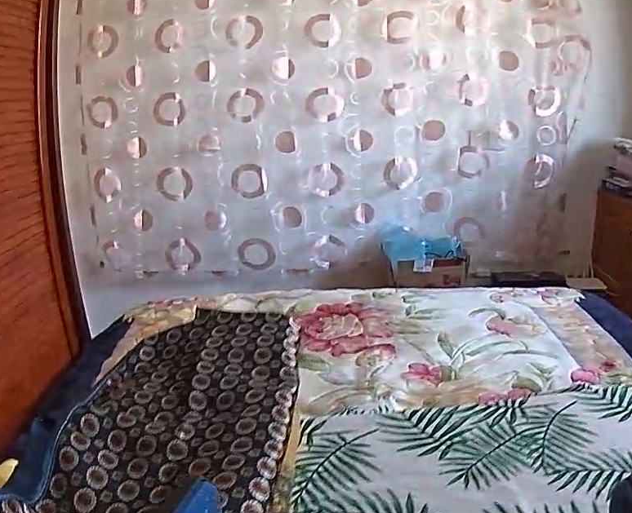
Not the pixel distance, the real one: how far is point (x=283, y=199) from point (x=255, y=261) (metres)? Number only.
Answer: 0.29
What's the range from the camera to point (x=576, y=23) (metres)? Number only.
Answer: 1.86
What's the camera's distance to point (x=255, y=261) (metres)? Number only.
Answer: 2.15
how far is it point (x=137, y=112) to point (x=554, y=153)
(in metres) Number only.
Answer: 1.77
What's the camera's distance to point (x=283, y=199) (metres)? Number only.
Answer: 2.09
what's the real distance point (x=206, y=203) to point (x=491, y=246)
(in metres) Number only.
Answer: 1.23
